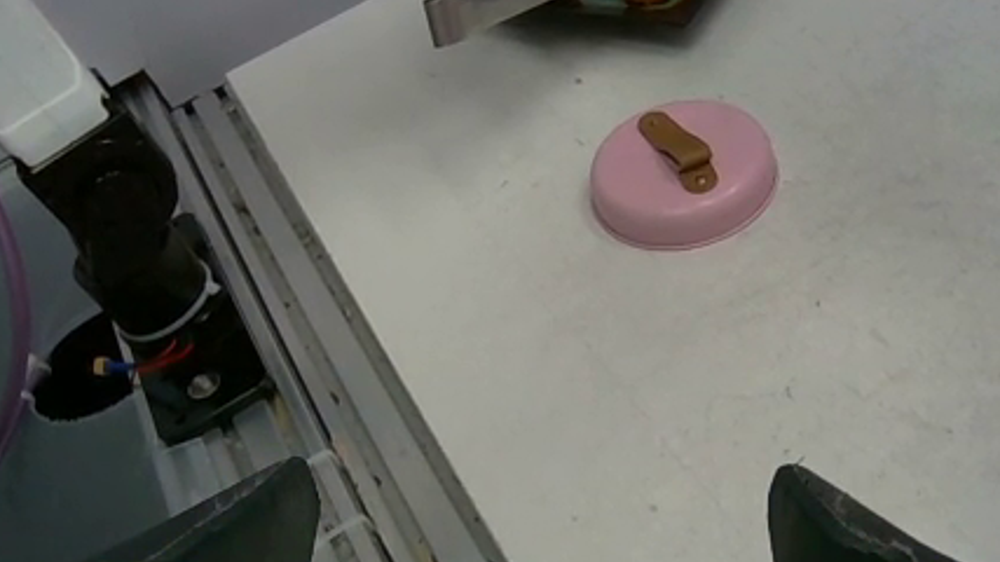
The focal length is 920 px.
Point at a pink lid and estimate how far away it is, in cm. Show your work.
Location: (642, 204)
Opposite edges: (593, 205), (769, 147)
Size in pixels = √((769 − 593)² + (205 − 147)²) = 185 px
Real size ≈ 10.4 cm
Depth = focal length × real size / size in pixels = 920 × 10.4 / 185 = 51.7 cm
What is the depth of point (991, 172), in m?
0.495
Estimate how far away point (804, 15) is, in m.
0.621
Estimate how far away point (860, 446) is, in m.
0.415
